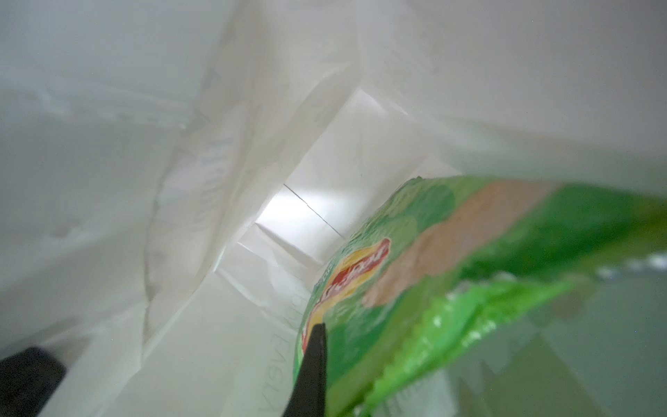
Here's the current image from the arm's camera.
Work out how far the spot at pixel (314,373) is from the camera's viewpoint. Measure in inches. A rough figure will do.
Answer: 3 inches
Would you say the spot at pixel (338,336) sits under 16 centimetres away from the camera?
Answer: Yes
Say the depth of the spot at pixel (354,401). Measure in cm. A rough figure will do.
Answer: 6 centimetres
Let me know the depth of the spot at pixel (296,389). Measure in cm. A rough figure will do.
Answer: 6 centimetres
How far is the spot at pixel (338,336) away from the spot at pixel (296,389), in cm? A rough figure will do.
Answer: 3 centimetres
